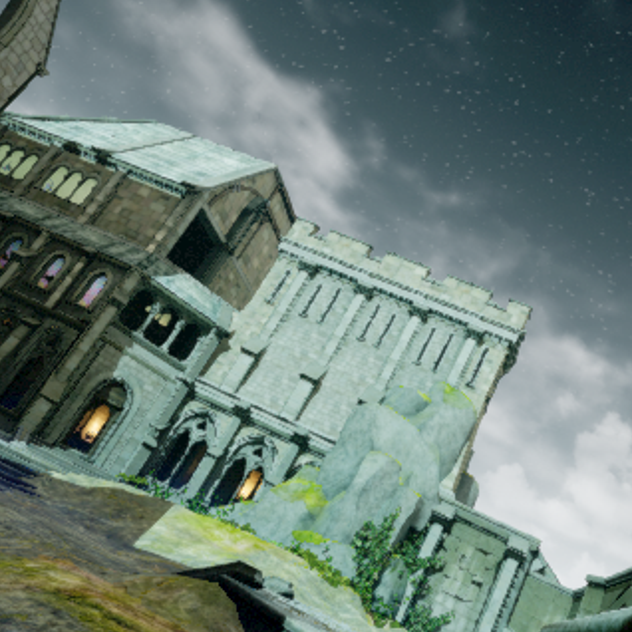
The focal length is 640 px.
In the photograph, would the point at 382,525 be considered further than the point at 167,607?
Yes

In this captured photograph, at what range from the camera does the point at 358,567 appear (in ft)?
80.2

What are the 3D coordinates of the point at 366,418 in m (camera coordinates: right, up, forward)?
(2.41, -4.70, 28.53)

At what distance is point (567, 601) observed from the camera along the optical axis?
24.6 meters

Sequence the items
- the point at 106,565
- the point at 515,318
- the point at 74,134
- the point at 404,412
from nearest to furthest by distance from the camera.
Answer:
the point at 106,565
the point at 404,412
the point at 515,318
the point at 74,134

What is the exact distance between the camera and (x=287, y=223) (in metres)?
44.8

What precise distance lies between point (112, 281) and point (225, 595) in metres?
22.7

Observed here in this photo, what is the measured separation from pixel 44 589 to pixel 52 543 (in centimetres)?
445

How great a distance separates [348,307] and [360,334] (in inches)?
65.9

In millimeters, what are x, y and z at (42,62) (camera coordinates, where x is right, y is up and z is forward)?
(-11338, 10653, 30739)

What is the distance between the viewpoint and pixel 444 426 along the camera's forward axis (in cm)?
2829

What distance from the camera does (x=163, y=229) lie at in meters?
34.4

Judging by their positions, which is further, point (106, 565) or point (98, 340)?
point (98, 340)

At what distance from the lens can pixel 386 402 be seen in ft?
98.1

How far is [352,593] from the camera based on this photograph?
22.2 metres

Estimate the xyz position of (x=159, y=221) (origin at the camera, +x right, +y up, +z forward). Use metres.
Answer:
(-7.65, 4.64, 34.87)

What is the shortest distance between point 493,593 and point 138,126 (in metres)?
34.5

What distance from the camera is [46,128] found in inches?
1571

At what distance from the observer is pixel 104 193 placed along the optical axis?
3615cm

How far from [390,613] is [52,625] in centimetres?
1977

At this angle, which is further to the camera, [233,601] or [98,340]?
[98,340]

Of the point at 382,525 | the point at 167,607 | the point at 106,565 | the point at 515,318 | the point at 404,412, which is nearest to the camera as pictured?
the point at 167,607

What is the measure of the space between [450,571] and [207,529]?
1073 cm
